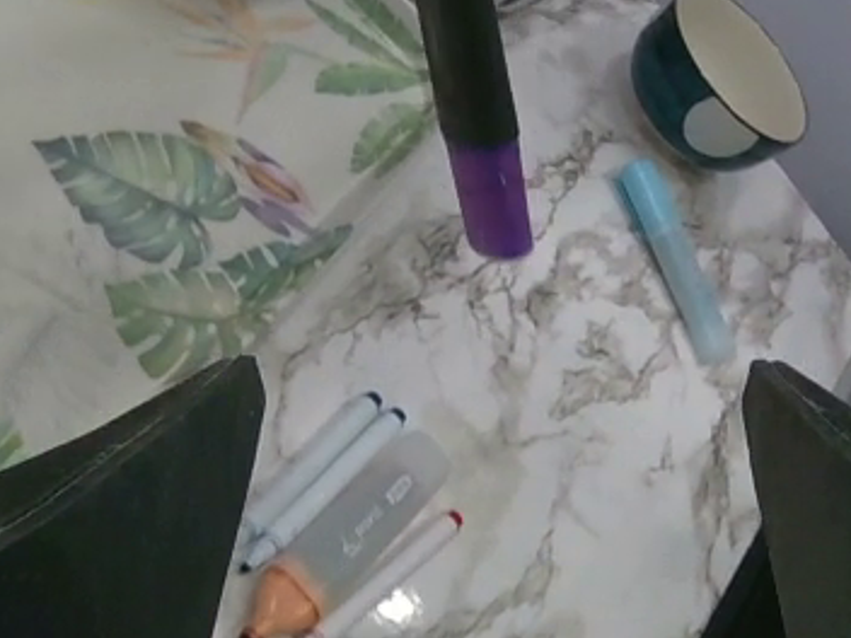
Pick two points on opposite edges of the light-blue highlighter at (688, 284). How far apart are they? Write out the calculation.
True span ≈ 11.9 cm
Endpoints: (631, 162), (724, 361)
Span in the image = √((724 − 631)² + (361 − 162)²) = 220 px
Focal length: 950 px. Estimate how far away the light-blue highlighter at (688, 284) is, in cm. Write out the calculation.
Depth = focal length × true span ÷ span in the image = 950 × 11.9 ÷ 220 = 51.4 cm
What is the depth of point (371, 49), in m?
0.442
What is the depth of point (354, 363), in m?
0.359
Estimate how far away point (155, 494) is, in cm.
11.2
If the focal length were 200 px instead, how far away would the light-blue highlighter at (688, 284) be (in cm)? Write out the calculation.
Depth = focal length × true span ÷ span in the image = 200 × 11.9 ÷ 220 = 10.8 cm
